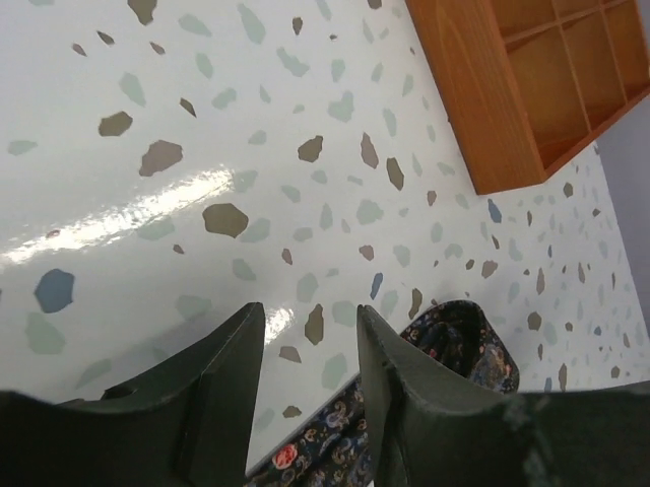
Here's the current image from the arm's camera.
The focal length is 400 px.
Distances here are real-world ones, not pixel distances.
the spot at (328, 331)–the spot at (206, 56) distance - 0.147 metres
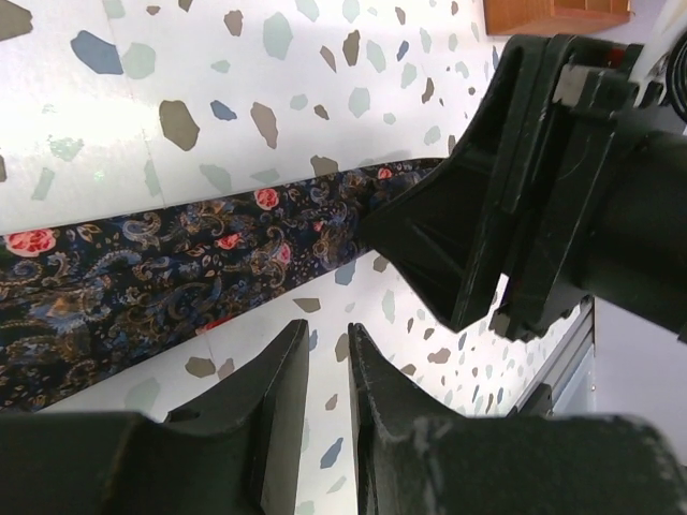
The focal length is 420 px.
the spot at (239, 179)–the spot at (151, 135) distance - 0.039 metres
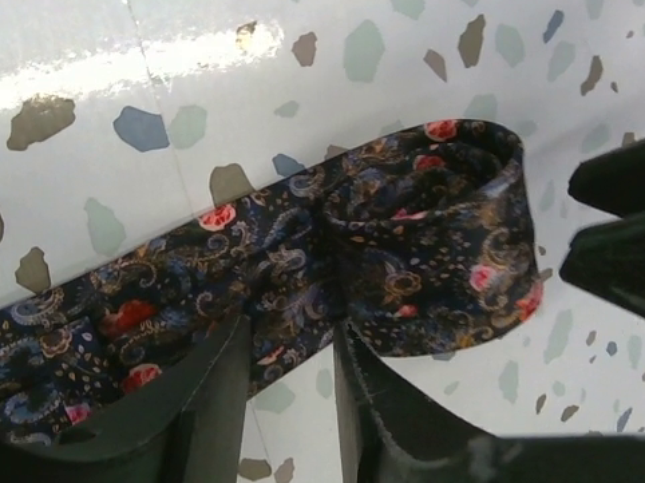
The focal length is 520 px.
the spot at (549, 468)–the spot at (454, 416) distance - 0.051 metres
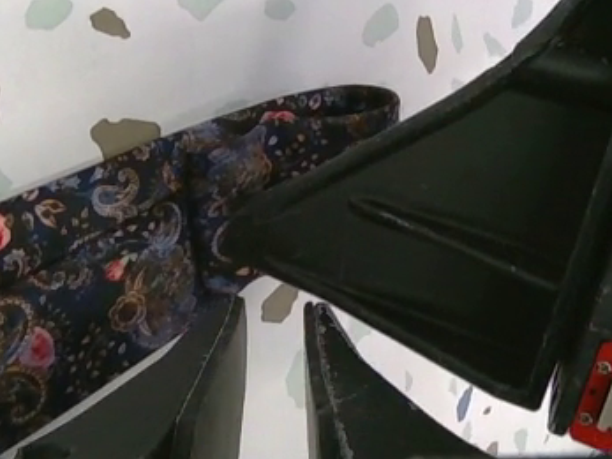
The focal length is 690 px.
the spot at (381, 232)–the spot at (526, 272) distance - 0.032 metres
